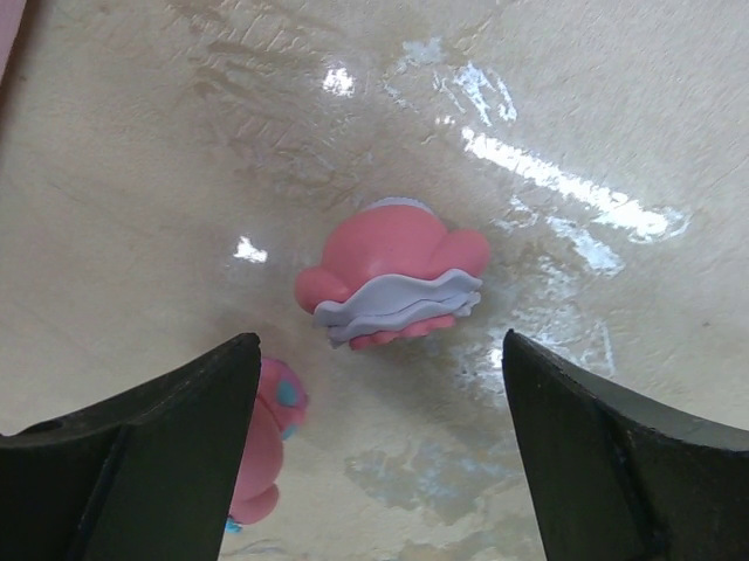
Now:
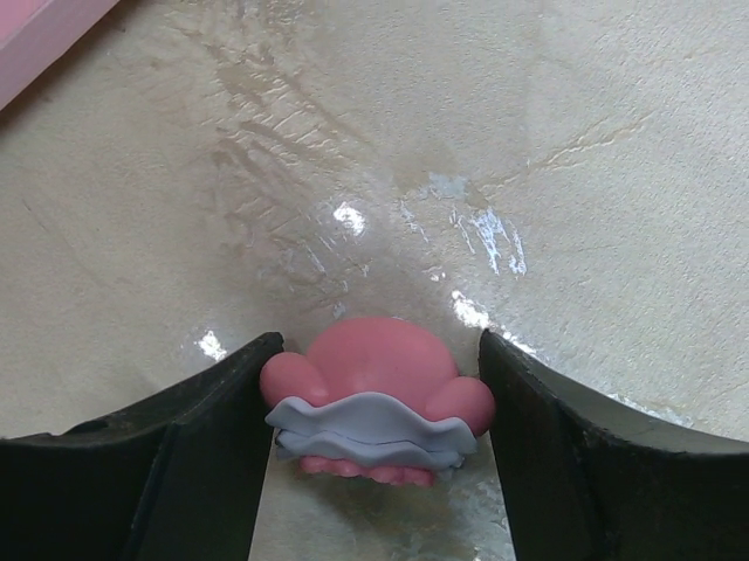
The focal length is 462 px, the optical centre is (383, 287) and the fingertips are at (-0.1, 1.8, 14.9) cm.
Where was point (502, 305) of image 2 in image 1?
[501, 154]
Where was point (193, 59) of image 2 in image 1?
out of view
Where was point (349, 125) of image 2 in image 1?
[312, 16]
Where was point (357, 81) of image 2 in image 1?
out of view
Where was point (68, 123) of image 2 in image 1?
[53, 96]
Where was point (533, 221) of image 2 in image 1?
[514, 63]
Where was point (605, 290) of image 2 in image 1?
[596, 113]
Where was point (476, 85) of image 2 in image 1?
out of view
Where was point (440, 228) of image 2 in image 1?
[427, 97]
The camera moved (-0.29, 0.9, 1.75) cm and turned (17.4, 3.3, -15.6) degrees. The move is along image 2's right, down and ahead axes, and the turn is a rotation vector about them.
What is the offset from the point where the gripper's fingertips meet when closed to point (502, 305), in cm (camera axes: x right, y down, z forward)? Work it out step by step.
Match in image 1: (501, 154)
Lens distortion: small
Corrected for the turn = (501, 154) rotated by (-17.4, -3.3, 15.6) degrees = (482, 328)
Disparity in y = 328 - 305 = 23 px
Pixels from centre = 328 - 287 = 41 px
Depth = (focal length * move down - pixels from centre * move ahead) / disparity = (462 * 0.9 - 41 * 1.75) / 23 = (415.8 - 71.75) / 23 = 344.05 / 23 = 15.0 cm
Right of the camera = (x - centre x) * depth / focal length = (502 - 383) * 15.0 / 462 = 3.9 cm
Down from the camera = (y - centre y) * depth / focal length = (305 - 287) * 15.0 / 462 = 0.6 cm
From the fingertips = (right, down, depth) - fingertips = (3.9, 0.6, 15.0) - (-0.1, 1.8, 14.9) = (4.0, -1.2, 0.1) cm
Between the fingers? maybe
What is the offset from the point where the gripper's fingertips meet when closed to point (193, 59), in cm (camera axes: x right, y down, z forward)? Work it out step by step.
Match in image 1: out of view, so can't triangulate
Depth by eye: about 16.5 cm
Right of the camera: about -6.9 cm
Down from the camera: about -8.3 cm
From the fingertips = (right, down, depth) - fingertips = (-6.9, -8.3, 16.5) - (-0.1, 1.8, 14.9) = (-6.8, -10.1, 1.6) cm
Between the fingers? no
